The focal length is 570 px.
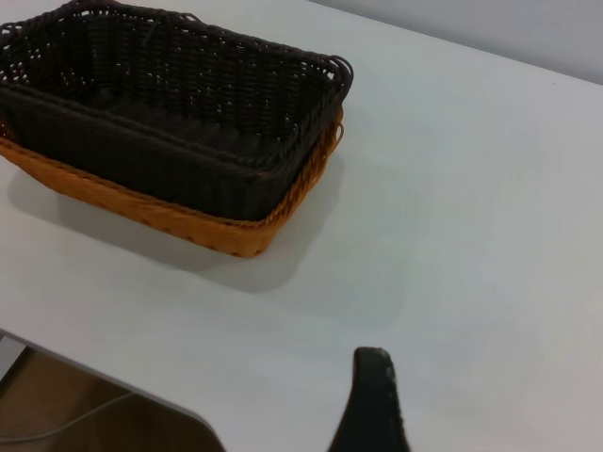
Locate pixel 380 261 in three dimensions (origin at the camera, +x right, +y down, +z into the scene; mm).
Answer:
(79, 29, 544)

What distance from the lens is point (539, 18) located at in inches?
28.19

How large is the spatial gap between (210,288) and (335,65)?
23.6 cm

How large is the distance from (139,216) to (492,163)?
37.5 cm

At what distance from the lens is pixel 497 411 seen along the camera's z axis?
47.0 centimetres

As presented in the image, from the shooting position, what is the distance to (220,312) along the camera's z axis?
51.0cm

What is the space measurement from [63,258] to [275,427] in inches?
9.84

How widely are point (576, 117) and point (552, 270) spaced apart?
0.231 m

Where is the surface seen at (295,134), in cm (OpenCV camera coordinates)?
(-0.1, -7.5, 44.5)

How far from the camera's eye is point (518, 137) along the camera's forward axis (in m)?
0.653

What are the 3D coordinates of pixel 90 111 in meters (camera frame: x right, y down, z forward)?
(-0.158, -0.092, 0.443)

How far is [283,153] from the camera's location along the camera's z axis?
0.428 metres

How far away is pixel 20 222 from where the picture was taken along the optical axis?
55.3 cm

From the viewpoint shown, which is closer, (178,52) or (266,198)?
(266,198)

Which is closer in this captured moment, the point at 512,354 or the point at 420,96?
the point at 512,354

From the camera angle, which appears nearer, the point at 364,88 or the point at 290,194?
the point at 290,194

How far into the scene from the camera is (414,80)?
2.300 ft

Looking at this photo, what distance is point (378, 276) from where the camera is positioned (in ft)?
1.755

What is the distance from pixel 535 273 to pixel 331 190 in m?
0.212

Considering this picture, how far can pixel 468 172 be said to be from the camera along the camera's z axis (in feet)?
2.019

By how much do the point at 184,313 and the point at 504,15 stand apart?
0.548 m
